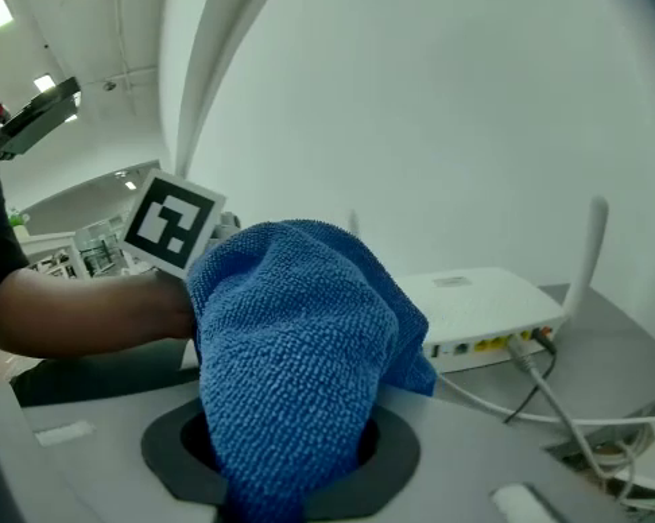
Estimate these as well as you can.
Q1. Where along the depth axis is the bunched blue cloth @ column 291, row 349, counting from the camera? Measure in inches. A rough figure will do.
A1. Approximately 2 inches.

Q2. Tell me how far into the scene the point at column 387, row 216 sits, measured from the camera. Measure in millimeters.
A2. The depth is 535 millimeters.

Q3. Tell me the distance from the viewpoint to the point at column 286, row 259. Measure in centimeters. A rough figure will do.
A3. It's 7 centimeters away.

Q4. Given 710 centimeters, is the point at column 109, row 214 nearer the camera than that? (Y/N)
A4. Y

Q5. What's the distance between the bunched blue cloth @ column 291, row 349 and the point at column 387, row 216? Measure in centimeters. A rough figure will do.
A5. About 53 centimeters.

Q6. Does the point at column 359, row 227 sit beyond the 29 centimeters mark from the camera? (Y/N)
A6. Y

